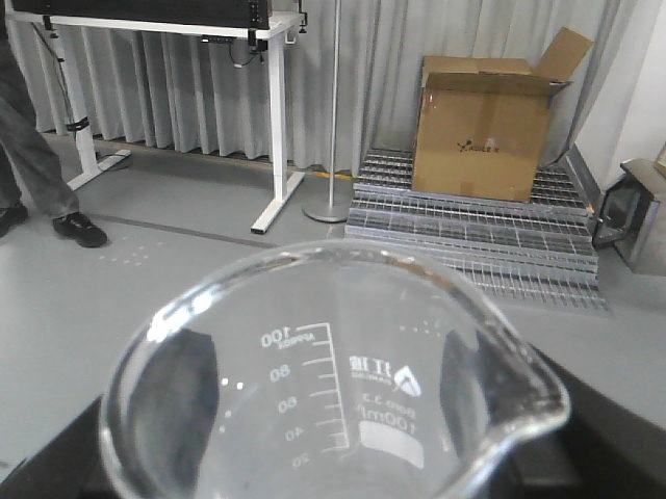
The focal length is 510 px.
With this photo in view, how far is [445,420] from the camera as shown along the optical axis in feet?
0.35

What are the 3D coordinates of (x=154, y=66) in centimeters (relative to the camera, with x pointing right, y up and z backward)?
(-95.9, 89.9, -279.5)

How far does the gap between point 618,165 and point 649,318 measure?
900 mm

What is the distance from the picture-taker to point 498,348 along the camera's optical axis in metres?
0.10

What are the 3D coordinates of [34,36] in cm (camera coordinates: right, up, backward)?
(-167.0, 110.0, -291.0)

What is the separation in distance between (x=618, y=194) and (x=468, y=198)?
676 mm

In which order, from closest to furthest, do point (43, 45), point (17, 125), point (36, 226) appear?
1. point (17, 125)
2. point (36, 226)
3. point (43, 45)

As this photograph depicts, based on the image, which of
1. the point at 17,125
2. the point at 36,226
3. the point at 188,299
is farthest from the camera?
the point at 36,226

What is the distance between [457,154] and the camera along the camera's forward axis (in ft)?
6.92

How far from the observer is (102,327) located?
1713 mm

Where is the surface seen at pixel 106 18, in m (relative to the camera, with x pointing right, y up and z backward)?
(-0.883, 0.840, -2.030)

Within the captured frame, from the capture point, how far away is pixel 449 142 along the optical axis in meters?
2.09

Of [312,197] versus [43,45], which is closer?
[312,197]

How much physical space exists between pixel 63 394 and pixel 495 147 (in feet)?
5.70

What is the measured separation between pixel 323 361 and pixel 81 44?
3.28 metres

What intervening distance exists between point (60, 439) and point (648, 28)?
8.844 feet

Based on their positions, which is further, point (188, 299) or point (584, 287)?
point (584, 287)

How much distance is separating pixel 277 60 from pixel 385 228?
845 millimetres

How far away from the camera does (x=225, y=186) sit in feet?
8.78

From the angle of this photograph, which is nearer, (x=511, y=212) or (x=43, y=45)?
(x=511, y=212)

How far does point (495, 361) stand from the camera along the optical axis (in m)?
0.10

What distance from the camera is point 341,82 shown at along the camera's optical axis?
2632 millimetres

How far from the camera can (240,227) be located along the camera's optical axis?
232.7cm
